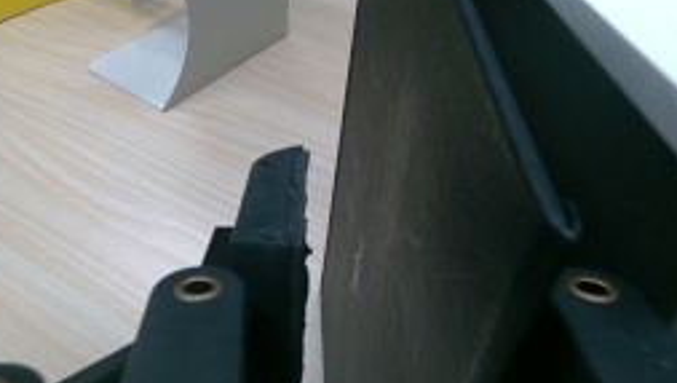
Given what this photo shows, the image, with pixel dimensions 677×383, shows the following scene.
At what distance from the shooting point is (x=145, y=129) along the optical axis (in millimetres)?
365

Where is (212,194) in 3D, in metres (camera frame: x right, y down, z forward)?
(-0.072, 0.001, 0.330)

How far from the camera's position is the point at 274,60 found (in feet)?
1.432

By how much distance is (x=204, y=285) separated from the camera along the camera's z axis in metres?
0.074

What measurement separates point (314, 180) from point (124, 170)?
11.2 centimetres

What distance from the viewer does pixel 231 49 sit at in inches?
16.08

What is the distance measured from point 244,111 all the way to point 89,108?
0.103 metres

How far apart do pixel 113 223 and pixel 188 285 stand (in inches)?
10.08

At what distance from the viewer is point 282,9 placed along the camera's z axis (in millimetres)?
441

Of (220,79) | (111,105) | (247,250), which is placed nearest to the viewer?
(247,250)

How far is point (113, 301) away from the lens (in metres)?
0.275

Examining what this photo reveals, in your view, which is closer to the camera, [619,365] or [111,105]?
[619,365]

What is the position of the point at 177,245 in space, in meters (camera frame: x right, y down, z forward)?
(-0.084, 0.028, 0.302)

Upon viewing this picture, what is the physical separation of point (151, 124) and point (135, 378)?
33.5cm

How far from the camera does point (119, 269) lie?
289 mm

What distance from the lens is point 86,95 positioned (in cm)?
38.5

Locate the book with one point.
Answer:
[442,170]
